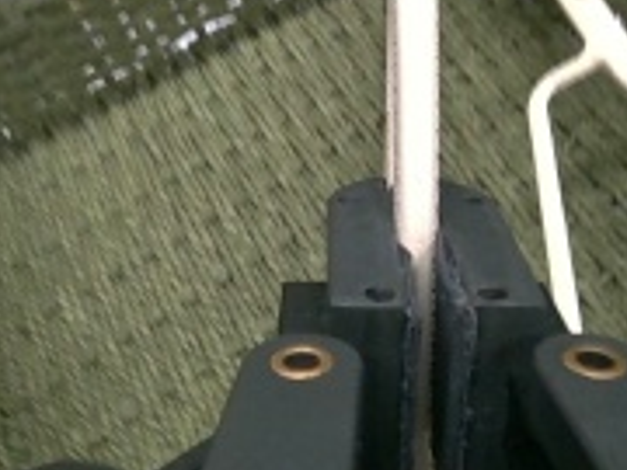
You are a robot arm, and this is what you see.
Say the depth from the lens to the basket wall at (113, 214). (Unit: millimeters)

293 mm.

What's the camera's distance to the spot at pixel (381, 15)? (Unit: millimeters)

319 mm.

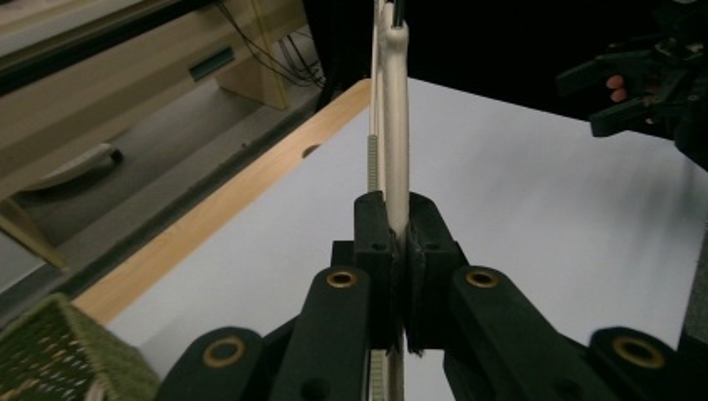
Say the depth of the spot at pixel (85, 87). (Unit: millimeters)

1196 mm.

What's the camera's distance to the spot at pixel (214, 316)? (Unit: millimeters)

413 mm.

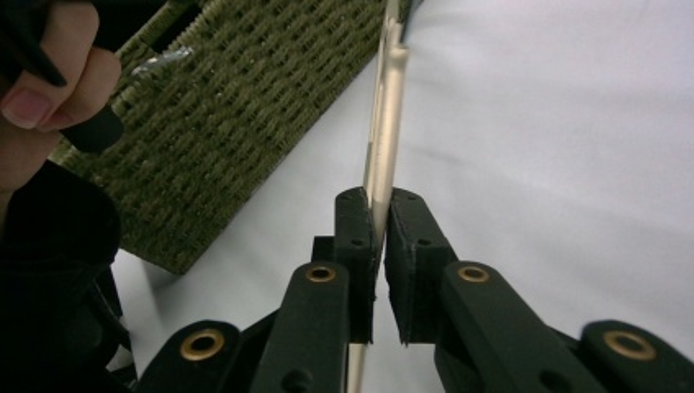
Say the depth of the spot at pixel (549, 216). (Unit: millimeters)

159 mm.

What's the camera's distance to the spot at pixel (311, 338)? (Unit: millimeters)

55 mm.

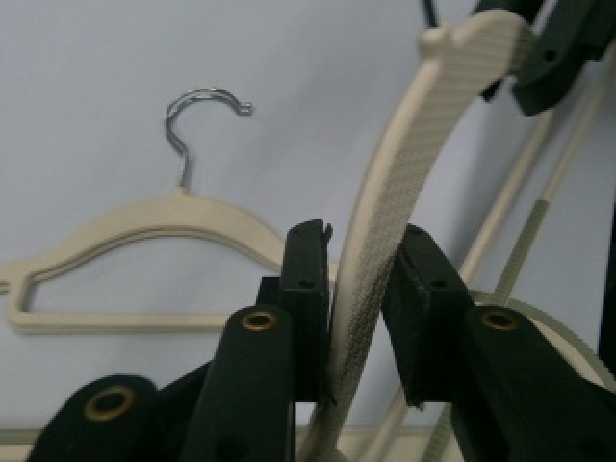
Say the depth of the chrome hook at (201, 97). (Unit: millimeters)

269 mm.

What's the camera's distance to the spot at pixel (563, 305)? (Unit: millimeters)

203 mm.

